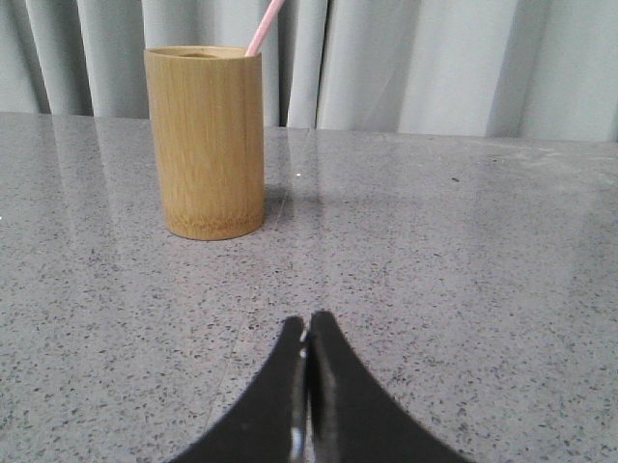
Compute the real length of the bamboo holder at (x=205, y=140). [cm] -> 14.6 centimetres
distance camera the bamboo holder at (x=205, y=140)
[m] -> 0.317 metres
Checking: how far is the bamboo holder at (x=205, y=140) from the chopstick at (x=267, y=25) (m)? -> 0.088 metres
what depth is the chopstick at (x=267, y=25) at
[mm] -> 319 millimetres
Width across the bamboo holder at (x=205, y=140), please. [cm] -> 7.6 centimetres
